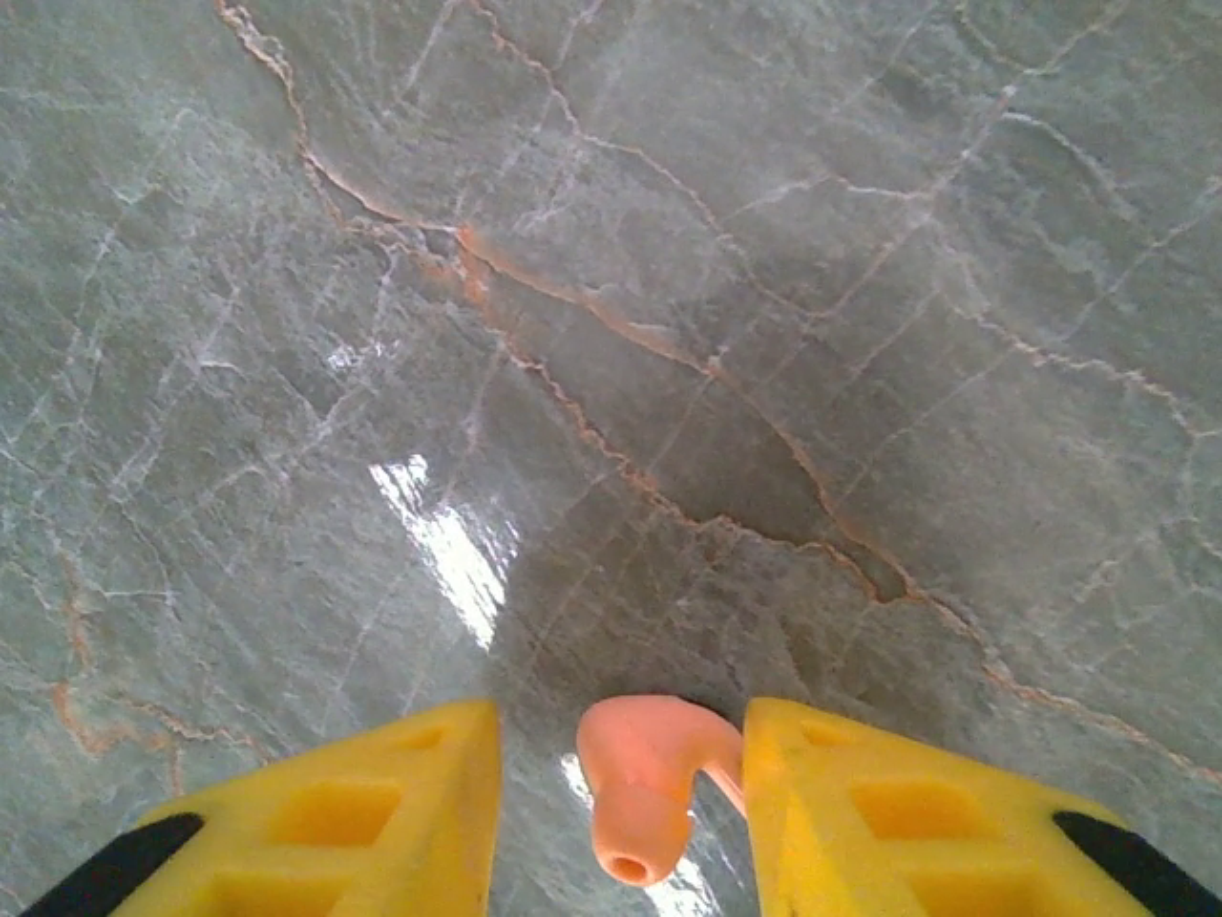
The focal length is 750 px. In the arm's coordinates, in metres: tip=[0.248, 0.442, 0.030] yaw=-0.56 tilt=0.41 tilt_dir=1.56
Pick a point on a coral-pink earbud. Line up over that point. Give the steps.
Coral-pink earbud: pixel (646, 774)
Going straight down, the gripper lands at: (625, 726)
Error right in the image ≈ 0.004 m
Error up in the image ≈ -0.004 m
Image right, in the arm's axes = (cos(yaw), sin(yaw)) = (cos(-0.56), sin(-0.56)) = (0.847, -0.531)
Image up, in the arm's axes = (-sin(yaw), cos(yaw)) = (0.531, 0.847)
Move = error right × image right + error up × image up = 0.004 × (0.847, -0.531) + (-0.004) × (0.531, 0.847) = (0.001, -0.006) m
Goal = tip + move = (0.248, 0.442) + (0.001, -0.006) = (0.249, 0.436) m
Distance to move = √(0.001² + (-0.006)²) = 0.006 m
Lined up before the move (within 0.02 m)? 0.006 < 0.02, so yes
